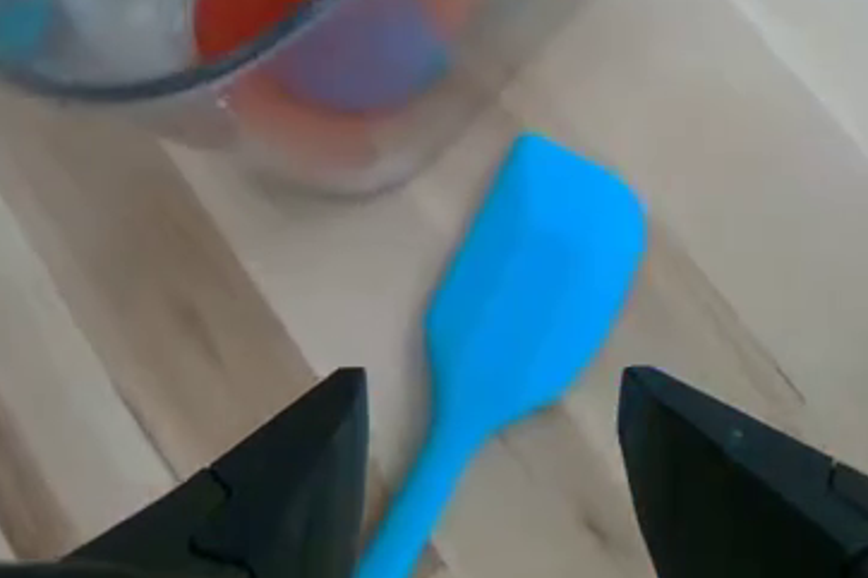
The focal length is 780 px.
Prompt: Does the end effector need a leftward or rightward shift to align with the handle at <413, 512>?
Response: left

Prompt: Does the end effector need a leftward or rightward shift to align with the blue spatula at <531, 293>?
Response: right

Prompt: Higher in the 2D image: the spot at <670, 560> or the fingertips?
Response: the fingertips

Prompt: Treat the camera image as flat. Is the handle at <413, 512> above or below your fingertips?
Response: below

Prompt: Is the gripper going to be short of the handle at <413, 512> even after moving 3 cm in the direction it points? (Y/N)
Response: Y

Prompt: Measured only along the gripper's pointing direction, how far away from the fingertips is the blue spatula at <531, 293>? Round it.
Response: 3 in

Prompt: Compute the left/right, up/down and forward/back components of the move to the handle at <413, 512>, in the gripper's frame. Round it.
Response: 1 in to the left, 2 in down and 2 in forward

